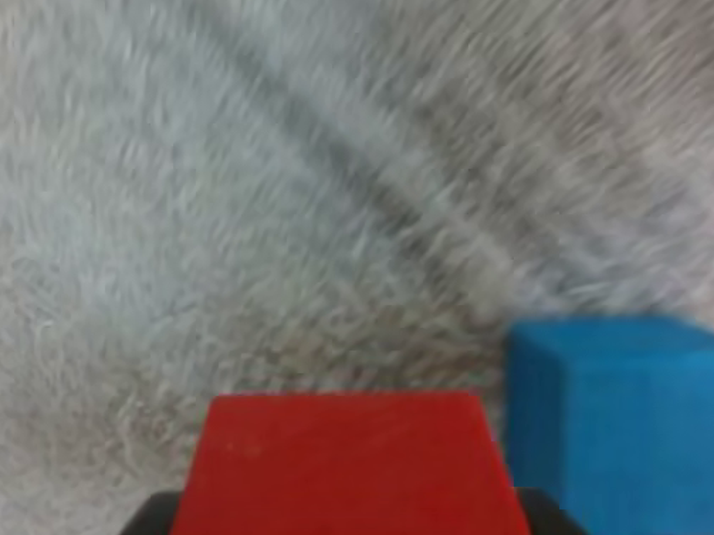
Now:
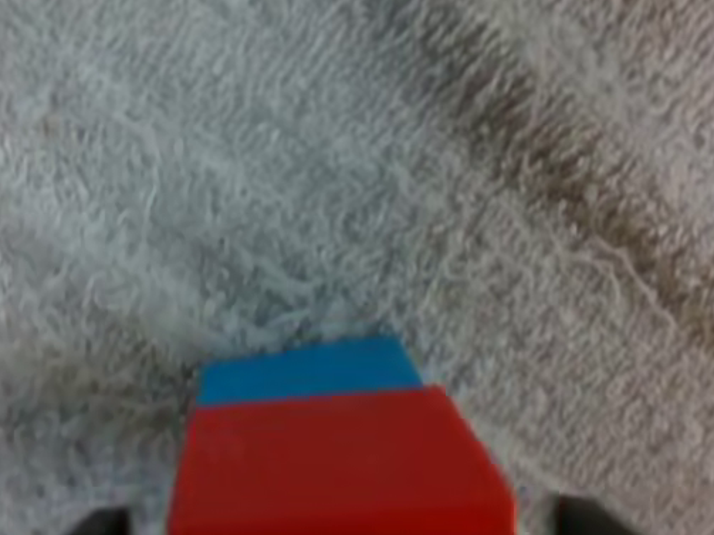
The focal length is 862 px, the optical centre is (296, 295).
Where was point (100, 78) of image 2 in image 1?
[478, 77]
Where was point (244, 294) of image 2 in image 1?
[551, 265]
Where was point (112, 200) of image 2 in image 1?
[464, 175]
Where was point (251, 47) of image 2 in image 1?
[598, 68]
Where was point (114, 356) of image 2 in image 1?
[435, 303]
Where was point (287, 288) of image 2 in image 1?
[585, 265]
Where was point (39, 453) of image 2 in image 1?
[359, 377]
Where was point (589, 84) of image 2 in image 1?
out of view
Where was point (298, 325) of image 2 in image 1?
[585, 299]
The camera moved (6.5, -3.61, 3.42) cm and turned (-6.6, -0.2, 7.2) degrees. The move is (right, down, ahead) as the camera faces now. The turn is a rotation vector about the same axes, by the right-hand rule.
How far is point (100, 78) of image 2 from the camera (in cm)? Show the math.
Match in image 1: (478, 77)
Lens distortion: small
Corrected for the turn = (478, 77) rotated by (6.6, 0.2, -7.2) degrees = (452, -55)
Parallax in x = 452 − 100 = 352 px
Pixels from centre = 452 − 296 = 156 px
Depth = (focal length × move right − pixels from centre × move ahead) ÷ parallax = (862 × 6.5 − 156 × 3.42) ÷ 352 = (5603 − 533.52) ÷ 352 = 5069.48 ÷ 352 = 14.4 cm
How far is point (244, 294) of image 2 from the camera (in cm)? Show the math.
Match in image 1: (551, 265)
Lens distortion: small
Corrected for the turn = (551, 265) rotated by (6.6, 0.2, -7.2) degrees = (545, 132)
Parallax in x = 545 − 244 = 301 px
Pixels from centre = 545 − 296 = 249 px
Depth = (focal length × move right − pixels from centre × move ahead) ÷ parallax = (862 × 6.5 − 249 × 3.42) ÷ 301 = (5603 − 851.58) ÷ 301 = 4751.42 ÷ 301 = 15.8 cm
